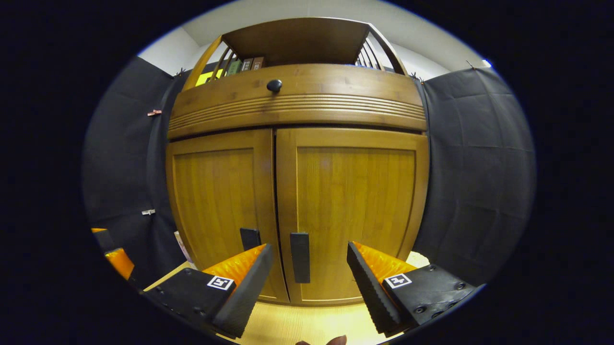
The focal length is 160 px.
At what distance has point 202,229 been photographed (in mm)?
258

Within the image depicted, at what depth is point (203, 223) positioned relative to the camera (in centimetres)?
25.6

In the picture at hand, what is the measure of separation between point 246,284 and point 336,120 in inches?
9.84

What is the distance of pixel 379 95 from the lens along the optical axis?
0.704ft

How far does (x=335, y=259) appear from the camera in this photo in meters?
0.249

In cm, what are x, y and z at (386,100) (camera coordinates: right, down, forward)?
(13.9, -15.2, 21.5)

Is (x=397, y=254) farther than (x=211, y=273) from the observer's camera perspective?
Yes

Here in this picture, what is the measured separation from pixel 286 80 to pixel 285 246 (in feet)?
1.095

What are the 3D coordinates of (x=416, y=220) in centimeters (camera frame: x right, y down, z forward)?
(21.0, 9.6, 23.2)

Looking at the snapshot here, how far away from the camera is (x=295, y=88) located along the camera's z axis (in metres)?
0.219

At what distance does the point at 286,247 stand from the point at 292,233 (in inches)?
2.31

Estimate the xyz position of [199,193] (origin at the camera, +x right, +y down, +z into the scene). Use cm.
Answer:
(-21.3, 3.8, 24.6)

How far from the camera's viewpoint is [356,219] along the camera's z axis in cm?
23.6

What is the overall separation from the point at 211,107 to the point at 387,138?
0.322m

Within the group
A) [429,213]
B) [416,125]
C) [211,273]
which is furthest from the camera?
[429,213]

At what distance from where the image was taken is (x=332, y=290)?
267mm

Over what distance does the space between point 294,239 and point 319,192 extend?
0.091 meters

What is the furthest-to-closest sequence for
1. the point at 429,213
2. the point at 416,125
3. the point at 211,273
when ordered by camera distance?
the point at 429,213 → the point at 416,125 → the point at 211,273

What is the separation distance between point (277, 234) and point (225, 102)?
0.288 meters

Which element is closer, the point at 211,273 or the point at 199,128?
the point at 211,273

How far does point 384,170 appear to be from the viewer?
225mm

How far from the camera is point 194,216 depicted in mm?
254

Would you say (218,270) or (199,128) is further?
(199,128)
